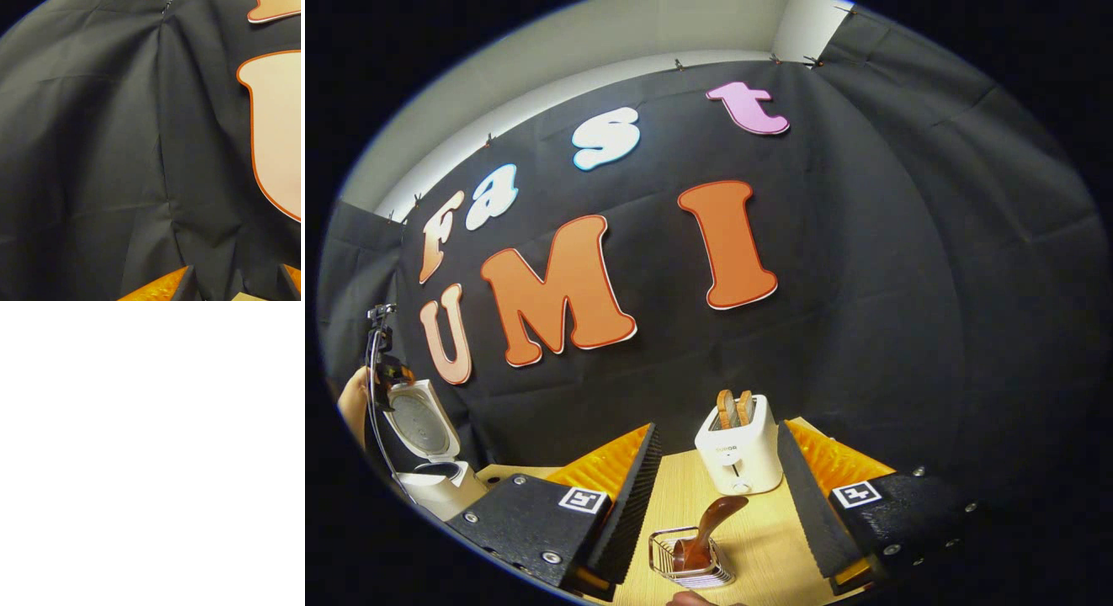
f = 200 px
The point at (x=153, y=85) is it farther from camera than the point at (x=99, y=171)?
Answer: Yes.
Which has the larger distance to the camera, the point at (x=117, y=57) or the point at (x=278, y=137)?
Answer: That would be the point at (x=117, y=57).
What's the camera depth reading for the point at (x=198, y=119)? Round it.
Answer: Estimated at 0.48 metres.
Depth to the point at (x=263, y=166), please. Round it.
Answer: It's 0.29 metres away.
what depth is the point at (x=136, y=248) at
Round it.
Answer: Depth: 0.47 metres.
